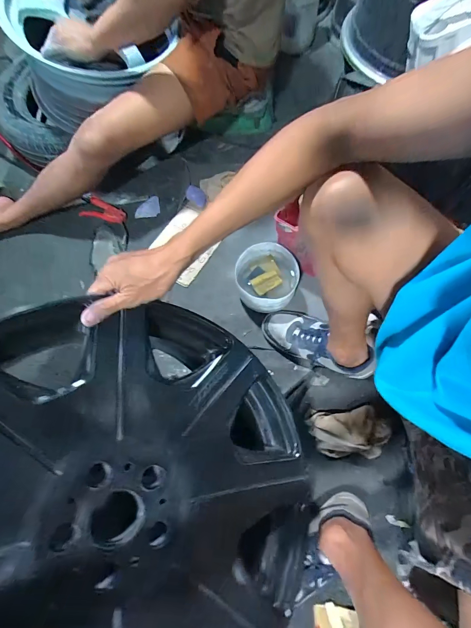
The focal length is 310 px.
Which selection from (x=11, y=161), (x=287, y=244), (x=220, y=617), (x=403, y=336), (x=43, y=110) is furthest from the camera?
(x=11, y=161)

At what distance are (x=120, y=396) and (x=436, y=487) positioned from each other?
1.535ft

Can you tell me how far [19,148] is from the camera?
0.94 meters

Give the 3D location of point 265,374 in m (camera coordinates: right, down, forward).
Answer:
(0.047, 0.095, 0.482)

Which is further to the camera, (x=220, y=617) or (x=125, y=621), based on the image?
(x=220, y=617)

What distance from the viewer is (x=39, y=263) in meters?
0.86

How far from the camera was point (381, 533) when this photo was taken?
62.1cm

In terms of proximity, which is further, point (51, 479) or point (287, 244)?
point (287, 244)

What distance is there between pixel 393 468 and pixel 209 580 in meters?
0.45

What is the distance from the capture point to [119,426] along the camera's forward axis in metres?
0.39

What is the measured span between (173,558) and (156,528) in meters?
0.04

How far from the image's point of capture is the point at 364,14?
2.369 ft

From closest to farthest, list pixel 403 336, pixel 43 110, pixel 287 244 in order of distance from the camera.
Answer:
pixel 403 336
pixel 287 244
pixel 43 110

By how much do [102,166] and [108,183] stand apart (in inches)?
8.83

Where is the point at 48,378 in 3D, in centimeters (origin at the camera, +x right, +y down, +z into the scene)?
(-23.0, 7.9, 37.5)

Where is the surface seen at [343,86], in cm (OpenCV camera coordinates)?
(20.3, -42.8, 57.4)

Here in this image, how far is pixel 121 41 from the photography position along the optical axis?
67.7 centimetres

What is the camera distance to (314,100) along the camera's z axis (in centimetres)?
130.4

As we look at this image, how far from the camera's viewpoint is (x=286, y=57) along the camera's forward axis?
1121 millimetres

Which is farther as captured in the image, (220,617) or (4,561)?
(220,617)

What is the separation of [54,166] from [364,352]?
85.7 centimetres

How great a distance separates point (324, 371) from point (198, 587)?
1.554ft

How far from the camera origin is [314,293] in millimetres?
795
